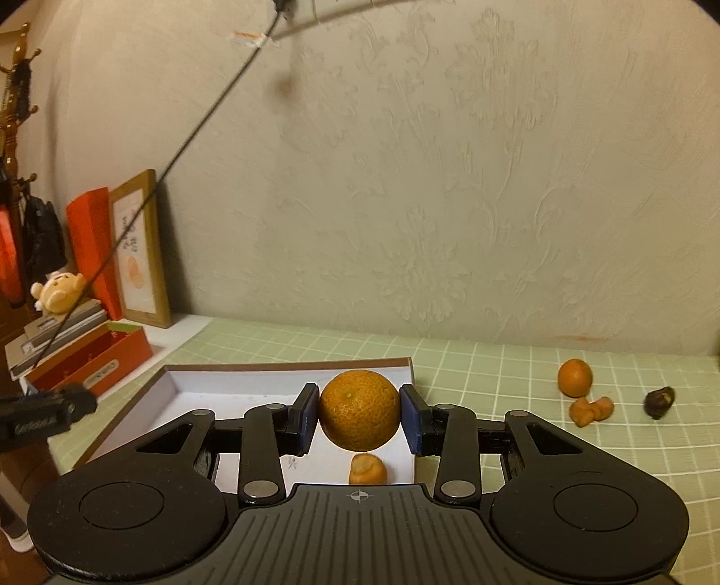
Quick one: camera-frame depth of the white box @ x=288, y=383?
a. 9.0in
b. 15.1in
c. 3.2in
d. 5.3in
b
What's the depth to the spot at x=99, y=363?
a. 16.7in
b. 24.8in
a
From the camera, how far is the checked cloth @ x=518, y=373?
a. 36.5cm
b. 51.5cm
a
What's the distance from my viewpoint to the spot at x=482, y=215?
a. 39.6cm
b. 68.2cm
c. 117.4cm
a
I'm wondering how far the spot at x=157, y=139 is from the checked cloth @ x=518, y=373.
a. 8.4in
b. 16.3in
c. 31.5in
c
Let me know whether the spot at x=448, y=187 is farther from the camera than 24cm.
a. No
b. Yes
b
